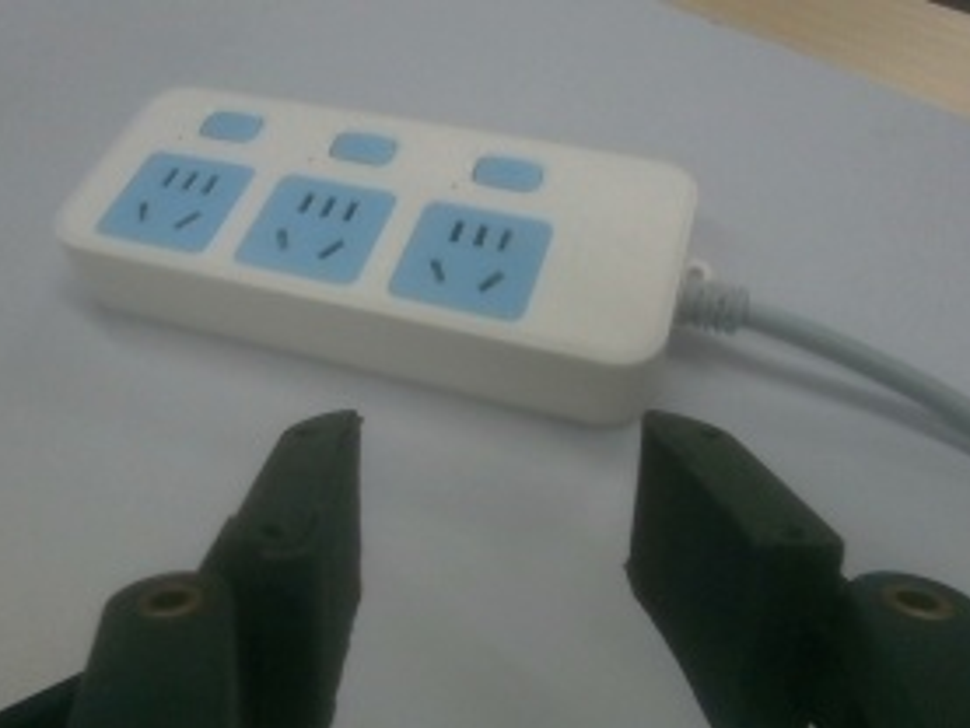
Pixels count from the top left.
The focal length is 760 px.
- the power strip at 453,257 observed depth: 19.2 centimeters
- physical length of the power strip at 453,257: 16.4 centimeters
